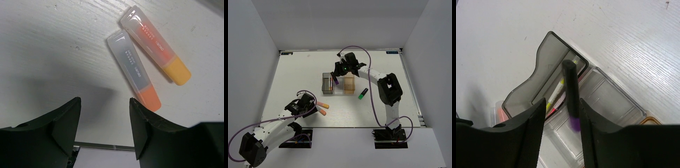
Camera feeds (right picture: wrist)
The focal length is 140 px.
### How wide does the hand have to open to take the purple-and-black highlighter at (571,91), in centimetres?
1.7

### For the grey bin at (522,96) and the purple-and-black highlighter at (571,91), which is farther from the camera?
grey bin

